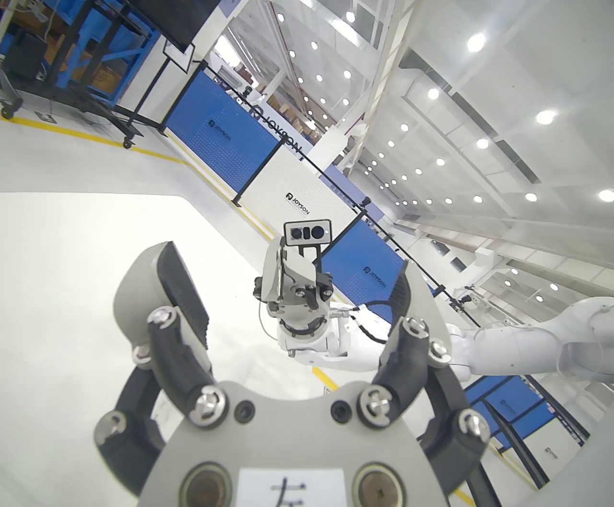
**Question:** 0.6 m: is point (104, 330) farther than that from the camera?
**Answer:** No

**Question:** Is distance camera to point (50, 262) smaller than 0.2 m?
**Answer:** No

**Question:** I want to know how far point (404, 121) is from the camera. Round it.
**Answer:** 5.4 m

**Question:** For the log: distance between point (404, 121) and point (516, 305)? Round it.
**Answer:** 5.5 m

